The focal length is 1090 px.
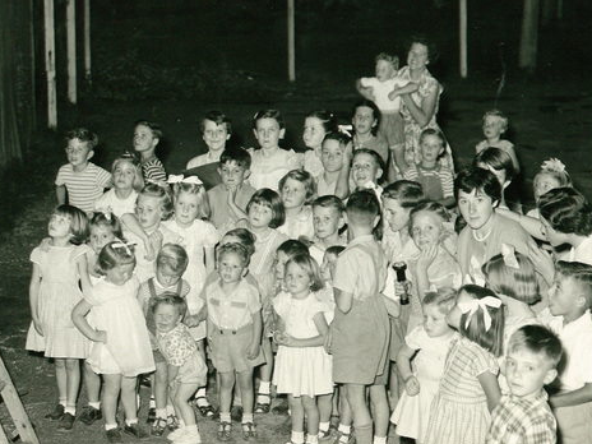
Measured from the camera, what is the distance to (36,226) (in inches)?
436

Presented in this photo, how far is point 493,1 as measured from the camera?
93.8 ft

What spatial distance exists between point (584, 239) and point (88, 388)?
3.25 meters

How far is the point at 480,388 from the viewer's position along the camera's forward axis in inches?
206

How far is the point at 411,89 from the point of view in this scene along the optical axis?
30.3 ft

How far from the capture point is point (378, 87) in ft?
30.7

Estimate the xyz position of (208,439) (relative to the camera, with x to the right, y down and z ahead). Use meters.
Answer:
(-0.54, 1.34, 6.78)

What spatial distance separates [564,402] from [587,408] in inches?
7.8

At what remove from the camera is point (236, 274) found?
6.56m

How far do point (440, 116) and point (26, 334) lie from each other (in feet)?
27.3

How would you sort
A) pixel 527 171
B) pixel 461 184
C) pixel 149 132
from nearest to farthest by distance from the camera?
pixel 461 184 < pixel 149 132 < pixel 527 171

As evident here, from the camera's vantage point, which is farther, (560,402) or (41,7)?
(41,7)

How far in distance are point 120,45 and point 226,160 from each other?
52.7ft

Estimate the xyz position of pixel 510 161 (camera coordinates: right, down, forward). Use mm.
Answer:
(1449, -408, 7318)

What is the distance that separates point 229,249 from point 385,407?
1.31m

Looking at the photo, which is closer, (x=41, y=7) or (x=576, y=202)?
(x=576, y=202)

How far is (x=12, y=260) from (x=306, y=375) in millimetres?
4581

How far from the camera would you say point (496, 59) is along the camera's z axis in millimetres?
21033

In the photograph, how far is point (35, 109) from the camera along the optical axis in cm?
1391

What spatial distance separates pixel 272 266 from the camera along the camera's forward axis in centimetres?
684

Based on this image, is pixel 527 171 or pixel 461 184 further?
pixel 527 171

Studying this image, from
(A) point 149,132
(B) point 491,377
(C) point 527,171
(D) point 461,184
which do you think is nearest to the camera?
(B) point 491,377

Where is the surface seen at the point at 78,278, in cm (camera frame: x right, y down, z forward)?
(-136, 35, 685)
